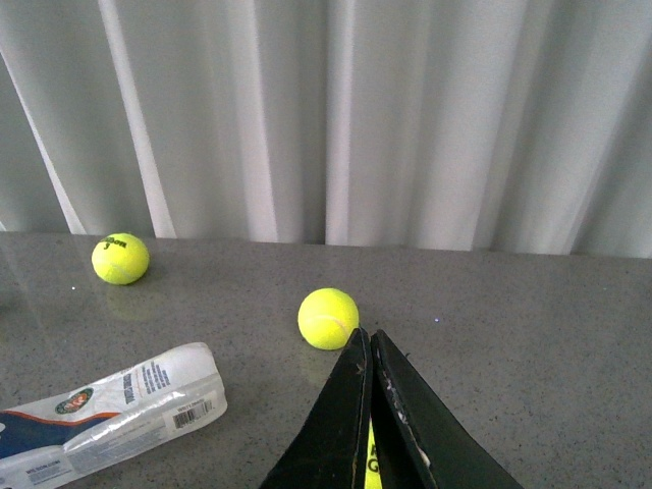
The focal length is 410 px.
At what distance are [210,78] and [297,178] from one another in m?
0.179

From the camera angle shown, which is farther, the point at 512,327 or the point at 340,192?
the point at 340,192

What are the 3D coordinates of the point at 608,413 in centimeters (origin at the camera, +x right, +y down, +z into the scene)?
(27.4, 15.9, 39.0)

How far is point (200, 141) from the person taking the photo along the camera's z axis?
0.586 metres

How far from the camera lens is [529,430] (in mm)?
372

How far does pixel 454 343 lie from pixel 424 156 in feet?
0.891

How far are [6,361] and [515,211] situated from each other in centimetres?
70.5

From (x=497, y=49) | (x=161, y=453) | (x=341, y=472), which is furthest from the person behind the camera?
(x=497, y=49)

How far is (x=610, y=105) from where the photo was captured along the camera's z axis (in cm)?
50.6

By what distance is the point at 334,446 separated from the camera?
6.3 centimetres

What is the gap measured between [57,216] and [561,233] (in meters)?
0.824

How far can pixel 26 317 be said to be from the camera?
499mm

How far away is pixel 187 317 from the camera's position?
503 mm

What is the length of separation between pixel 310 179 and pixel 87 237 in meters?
0.379

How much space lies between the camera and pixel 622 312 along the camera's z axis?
1.703 feet

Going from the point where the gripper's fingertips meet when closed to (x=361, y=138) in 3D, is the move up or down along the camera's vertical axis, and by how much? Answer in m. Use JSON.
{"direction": "up", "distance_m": 0.173}

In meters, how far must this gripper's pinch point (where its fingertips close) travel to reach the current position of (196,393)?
0.284

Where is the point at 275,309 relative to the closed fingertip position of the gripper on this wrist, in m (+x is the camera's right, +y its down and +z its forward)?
(-0.073, 0.053, 0.416)

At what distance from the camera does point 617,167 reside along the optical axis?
590 millimetres

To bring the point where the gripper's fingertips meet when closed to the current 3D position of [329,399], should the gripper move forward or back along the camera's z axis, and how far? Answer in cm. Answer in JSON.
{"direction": "back", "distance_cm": 2.7}

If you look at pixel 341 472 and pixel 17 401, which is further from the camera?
pixel 17 401

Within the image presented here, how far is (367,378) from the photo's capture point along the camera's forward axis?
0.082m

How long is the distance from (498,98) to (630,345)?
335 mm

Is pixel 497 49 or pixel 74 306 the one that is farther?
pixel 74 306

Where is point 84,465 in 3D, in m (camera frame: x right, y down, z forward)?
(-0.185, 0.164, 0.306)

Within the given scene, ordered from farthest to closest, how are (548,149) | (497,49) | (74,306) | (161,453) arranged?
(548,149)
(74,306)
(497,49)
(161,453)

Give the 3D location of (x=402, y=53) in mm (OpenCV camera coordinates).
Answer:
(96, -247, 509)
